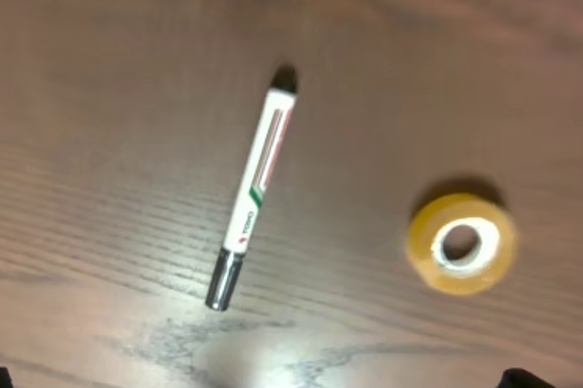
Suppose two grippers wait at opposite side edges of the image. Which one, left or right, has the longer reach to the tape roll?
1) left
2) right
1
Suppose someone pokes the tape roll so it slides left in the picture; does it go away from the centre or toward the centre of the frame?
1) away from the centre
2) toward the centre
2
